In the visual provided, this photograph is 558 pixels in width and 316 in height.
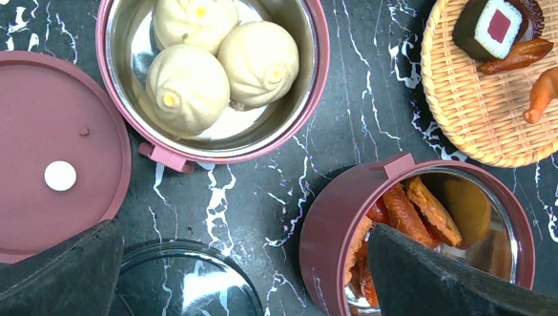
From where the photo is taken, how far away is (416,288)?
10.7 cm

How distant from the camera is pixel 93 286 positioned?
0.116m

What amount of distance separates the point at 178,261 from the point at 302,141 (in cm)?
13.7

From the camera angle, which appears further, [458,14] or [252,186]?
[458,14]

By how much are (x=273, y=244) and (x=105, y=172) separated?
0.142 meters

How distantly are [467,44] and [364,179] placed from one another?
6.56 inches

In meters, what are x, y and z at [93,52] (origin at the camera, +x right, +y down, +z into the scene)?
(-0.134, -0.076, 0.292)

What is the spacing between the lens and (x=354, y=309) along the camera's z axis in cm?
33.9

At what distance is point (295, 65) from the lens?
0.951ft

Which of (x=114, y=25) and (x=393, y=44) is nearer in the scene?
(x=114, y=25)

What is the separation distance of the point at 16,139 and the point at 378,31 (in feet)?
0.962

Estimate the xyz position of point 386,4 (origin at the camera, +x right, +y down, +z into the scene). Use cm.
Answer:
(9.0, -12.9, 36.0)

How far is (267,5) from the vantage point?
0.303 meters

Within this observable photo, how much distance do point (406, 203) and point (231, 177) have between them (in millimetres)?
135

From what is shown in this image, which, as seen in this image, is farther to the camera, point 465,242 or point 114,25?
point 465,242

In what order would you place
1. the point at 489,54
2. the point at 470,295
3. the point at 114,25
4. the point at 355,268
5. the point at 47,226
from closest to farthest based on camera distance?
the point at 470,295 → the point at 114,25 → the point at 47,226 → the point at 355,268 → the point at 489,54

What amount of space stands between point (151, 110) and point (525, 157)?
32.1cm

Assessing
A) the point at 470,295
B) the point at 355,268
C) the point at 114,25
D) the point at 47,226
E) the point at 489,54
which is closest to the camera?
the point at 470,295

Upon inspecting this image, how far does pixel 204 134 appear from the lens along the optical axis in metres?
0.306

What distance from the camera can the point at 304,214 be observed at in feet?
1.121

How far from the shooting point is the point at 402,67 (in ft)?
1.198

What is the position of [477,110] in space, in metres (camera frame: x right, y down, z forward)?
(0.173, -0.041, 0.374)

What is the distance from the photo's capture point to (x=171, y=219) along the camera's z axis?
0.310m
